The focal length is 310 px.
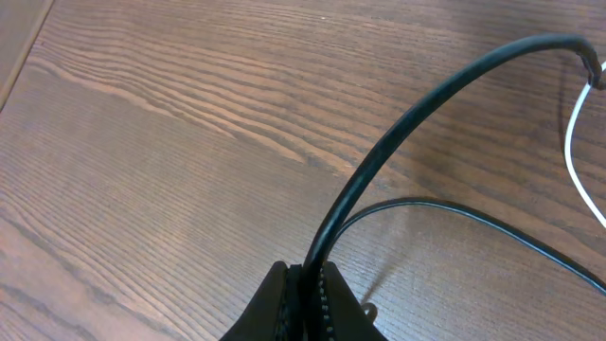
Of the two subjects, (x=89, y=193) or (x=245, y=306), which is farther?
(x=89, y=193)

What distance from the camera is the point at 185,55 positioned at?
0.332 meters

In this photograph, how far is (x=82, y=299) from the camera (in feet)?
1.017

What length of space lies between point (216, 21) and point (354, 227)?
26.0cm

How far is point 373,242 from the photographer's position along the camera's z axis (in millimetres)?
234

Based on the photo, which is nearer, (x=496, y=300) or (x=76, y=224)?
(x=496, y=300)

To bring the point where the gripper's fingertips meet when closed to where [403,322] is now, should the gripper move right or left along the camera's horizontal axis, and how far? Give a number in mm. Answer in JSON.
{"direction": "right", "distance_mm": 70}

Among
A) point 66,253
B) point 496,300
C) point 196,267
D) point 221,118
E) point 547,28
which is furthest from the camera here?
point 66,253

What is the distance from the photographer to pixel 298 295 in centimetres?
8.4

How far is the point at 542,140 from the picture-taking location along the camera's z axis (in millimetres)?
212

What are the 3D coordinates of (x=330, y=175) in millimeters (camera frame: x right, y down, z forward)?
(21, 4, 254)

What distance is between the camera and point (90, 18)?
1.305 feet

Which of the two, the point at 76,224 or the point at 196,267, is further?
the point at 76,224

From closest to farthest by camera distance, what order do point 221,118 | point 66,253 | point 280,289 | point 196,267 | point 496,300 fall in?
point 280,289 < point 496,300 < point 196,267 < point 221,118 < point 66,253

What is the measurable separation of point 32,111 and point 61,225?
172 millimetres

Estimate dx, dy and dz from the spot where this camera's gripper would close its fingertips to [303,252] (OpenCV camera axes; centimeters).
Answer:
(-0.1, 3.2, 15.4)

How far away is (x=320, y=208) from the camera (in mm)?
252

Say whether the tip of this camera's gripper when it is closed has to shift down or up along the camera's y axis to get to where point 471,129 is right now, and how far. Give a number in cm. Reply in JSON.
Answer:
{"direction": "up", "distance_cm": 6.5}

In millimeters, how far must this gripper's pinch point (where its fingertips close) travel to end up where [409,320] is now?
159

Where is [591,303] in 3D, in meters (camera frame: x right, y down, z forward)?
(0.175, 0.081, 0.187)

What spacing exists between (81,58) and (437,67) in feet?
1.379

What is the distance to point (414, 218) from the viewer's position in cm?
22.8

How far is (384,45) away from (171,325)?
0.309 meters

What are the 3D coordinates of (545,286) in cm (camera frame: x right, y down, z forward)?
(15.4, 7.4, 19.5)

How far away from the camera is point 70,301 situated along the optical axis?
0.314 m

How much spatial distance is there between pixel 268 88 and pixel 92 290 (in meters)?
0.270

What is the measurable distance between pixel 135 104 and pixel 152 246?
15.9cm
